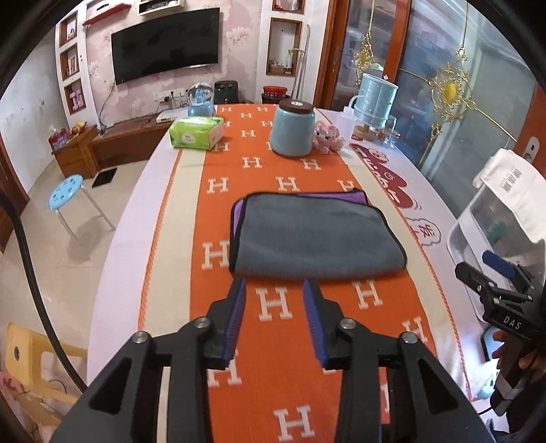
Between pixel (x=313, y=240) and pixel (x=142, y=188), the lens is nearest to pixel (x=313, y=240).
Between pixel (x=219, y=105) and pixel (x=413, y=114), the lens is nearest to pixel (x=413, y=114).
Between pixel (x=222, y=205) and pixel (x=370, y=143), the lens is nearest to pixel (x=222, y=205).
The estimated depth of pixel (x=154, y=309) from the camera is twenty-five centimetres.
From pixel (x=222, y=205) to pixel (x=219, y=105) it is sixty-six centimetres.
